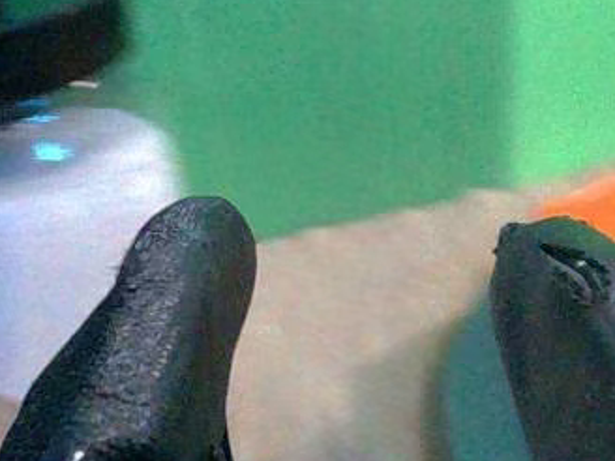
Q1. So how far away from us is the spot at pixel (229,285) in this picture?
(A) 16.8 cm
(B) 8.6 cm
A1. (B)

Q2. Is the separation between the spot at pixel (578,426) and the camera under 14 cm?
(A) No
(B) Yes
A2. (B)

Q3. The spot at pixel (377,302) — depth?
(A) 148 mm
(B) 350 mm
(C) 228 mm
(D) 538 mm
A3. (B)

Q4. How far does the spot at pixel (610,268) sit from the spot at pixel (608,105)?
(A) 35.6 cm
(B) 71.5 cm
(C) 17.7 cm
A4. (A)

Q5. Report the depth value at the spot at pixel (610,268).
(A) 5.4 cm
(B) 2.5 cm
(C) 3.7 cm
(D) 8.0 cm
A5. (D)

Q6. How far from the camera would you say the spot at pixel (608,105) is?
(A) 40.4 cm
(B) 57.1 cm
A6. (A)

